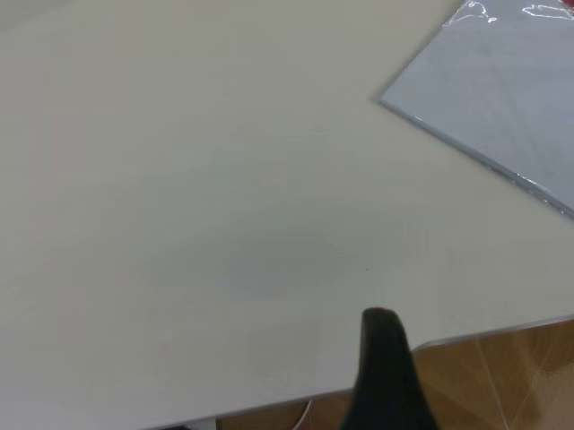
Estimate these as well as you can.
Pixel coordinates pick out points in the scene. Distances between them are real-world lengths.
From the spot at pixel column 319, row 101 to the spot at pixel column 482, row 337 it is 28 cm.
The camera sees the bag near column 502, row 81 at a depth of 57 cm.
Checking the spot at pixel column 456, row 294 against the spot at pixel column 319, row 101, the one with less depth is the spot at pixel column 456, row 294.
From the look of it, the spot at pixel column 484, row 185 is 53 cm from the camera.
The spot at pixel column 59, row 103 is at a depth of 59 cm.
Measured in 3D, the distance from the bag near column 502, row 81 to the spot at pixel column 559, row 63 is 6 cm.
